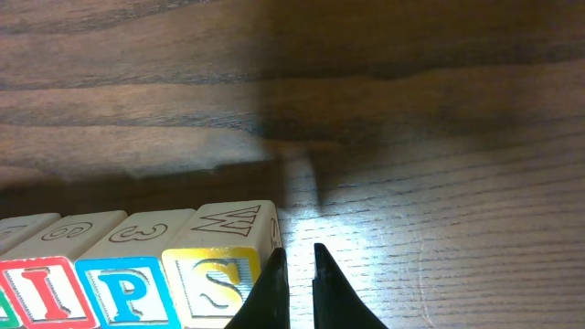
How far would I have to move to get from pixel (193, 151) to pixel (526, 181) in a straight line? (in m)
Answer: approximately 0.115 m
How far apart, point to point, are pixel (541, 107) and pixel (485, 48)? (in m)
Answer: approximately 0.026 m
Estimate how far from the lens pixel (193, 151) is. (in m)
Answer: approximately 0.108 m
